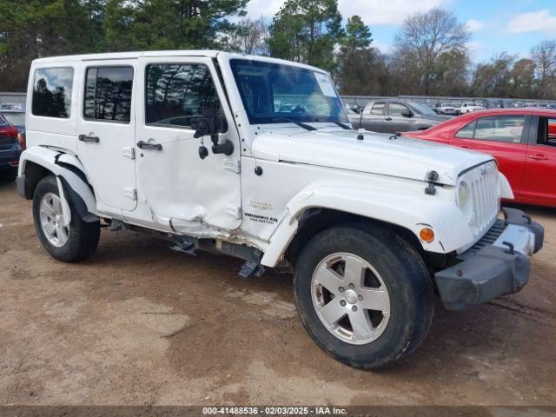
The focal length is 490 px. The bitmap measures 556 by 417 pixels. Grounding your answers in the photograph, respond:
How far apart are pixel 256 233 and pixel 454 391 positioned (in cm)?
173

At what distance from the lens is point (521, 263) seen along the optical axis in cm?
303

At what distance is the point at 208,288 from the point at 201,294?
0.15 meters

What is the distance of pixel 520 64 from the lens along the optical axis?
6272 centimetres

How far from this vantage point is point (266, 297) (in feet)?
14.6

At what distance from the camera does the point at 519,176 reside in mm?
7148

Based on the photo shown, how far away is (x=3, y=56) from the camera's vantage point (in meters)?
33.3

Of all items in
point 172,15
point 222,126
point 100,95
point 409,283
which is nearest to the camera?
point 409,283

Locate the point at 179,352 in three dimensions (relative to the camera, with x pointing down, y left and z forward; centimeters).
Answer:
(102, 70, 349)

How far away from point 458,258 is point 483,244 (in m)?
0.31

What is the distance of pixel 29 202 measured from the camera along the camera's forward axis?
336 inches

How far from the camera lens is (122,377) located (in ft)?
10.4

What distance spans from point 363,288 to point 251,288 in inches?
66.6

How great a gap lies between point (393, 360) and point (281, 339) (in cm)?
95

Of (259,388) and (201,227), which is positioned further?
(201,227)

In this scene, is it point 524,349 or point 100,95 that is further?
point 100,95

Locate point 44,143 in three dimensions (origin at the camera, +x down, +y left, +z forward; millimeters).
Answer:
(-690, 2487, 5227)

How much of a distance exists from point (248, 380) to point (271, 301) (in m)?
1.23

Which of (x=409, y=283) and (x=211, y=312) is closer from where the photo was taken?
(x=409, y=283)

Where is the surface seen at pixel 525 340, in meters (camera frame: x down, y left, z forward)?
(1.00, -1.87, 3.72)

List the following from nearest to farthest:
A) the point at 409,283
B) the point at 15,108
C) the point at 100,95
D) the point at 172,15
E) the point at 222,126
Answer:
1. the point at 409,283
2. the point at 222,126
3. the point at 100,95
4. the point at 15,108
5. the point at 172,15

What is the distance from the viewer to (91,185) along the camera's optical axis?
4.85 meters

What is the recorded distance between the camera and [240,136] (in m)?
3.66
